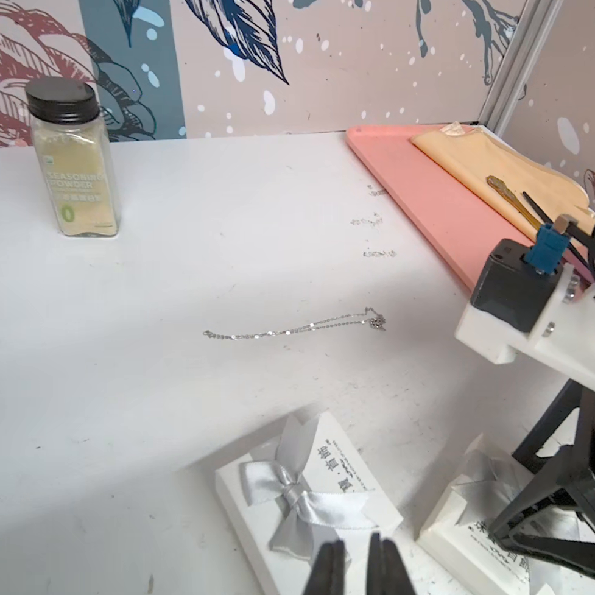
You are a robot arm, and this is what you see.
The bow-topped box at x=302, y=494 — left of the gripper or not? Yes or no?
Yes.

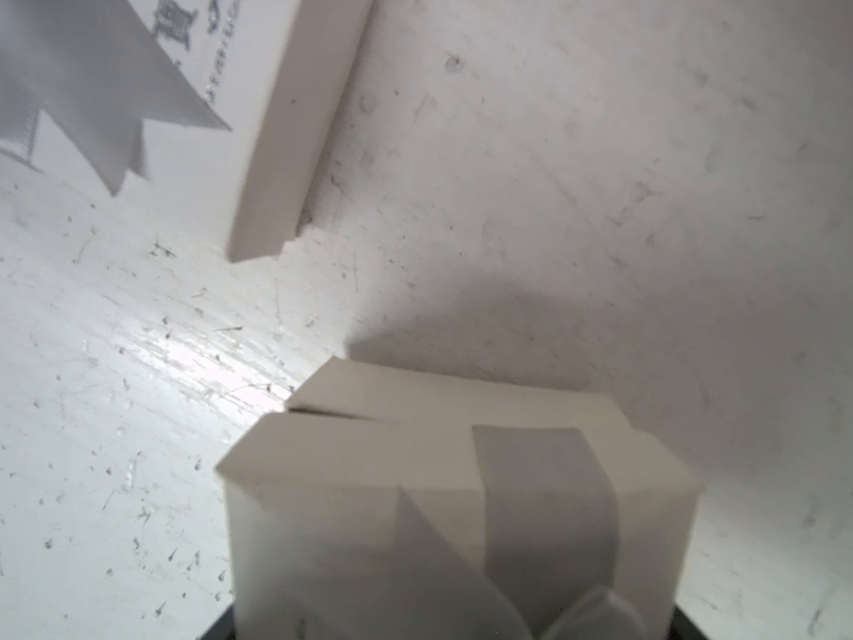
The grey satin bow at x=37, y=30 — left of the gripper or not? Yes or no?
Yes.

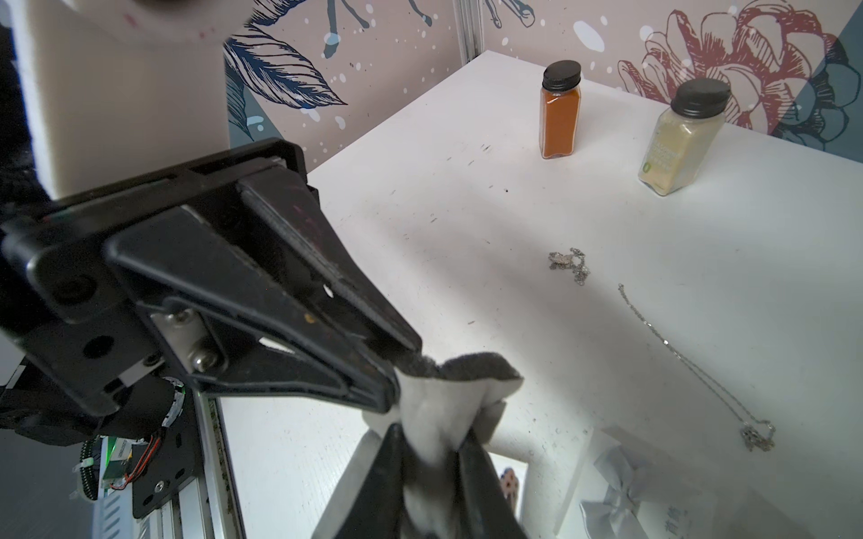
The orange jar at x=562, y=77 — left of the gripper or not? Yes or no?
No.

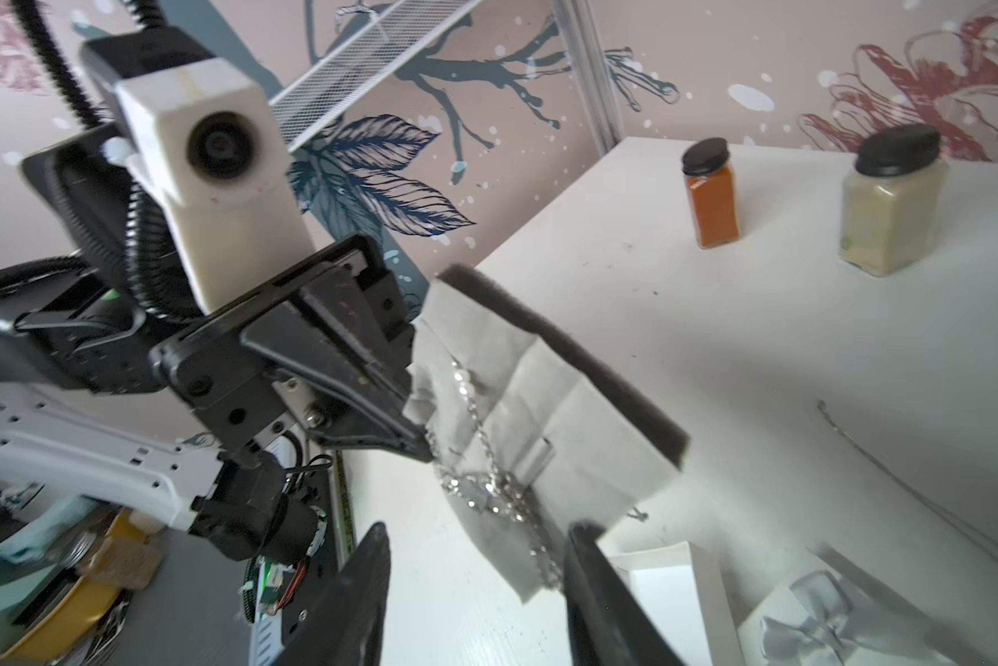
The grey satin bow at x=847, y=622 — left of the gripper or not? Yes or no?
No.

